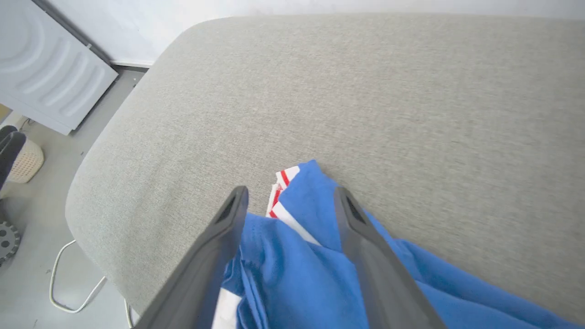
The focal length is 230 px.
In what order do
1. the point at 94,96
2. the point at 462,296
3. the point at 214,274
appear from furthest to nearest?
the point at 94,96 → the point at 462,296 → the point at 214,274

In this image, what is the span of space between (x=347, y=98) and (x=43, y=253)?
1680mm

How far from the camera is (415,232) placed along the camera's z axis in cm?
16.8

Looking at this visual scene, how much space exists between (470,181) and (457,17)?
228 millimetres

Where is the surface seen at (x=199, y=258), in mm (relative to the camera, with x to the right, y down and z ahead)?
(-28, 29, 70)

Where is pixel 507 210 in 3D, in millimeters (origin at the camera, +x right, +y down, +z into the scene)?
(154, 33, 154)

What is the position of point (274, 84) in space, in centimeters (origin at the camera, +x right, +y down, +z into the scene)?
(-2.1, -10.4, 29.5)

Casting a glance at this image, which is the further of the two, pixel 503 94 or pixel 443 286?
pixel 503 94

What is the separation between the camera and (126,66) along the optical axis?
1405 mm

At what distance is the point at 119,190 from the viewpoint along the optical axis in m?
0.321

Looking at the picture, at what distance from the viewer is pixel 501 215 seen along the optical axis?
0.505 feet

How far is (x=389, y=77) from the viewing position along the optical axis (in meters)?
0.242

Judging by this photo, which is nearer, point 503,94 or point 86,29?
point 503,94

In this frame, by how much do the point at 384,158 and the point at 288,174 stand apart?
0.285 ft

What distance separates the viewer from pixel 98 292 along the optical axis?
2.911 ft

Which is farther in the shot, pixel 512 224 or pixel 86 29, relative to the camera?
pixel 86 29

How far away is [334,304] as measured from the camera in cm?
14.4

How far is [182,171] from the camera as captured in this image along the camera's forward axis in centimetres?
27.8

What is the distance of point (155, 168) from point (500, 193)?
0.362 metres

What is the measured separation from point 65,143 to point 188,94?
1752mm

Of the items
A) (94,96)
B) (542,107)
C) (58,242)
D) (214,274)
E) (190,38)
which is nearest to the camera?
(214,274)

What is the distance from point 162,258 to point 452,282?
26.8cm

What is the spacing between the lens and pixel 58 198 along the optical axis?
1239 mm
